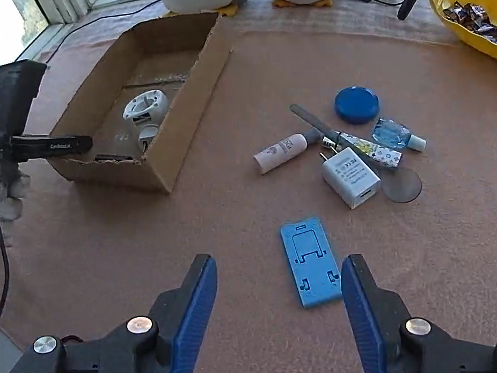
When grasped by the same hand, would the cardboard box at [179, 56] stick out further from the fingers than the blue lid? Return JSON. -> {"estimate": "yes"}
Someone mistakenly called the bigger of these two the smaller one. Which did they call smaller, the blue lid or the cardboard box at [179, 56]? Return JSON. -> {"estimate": "the cardboard box"}
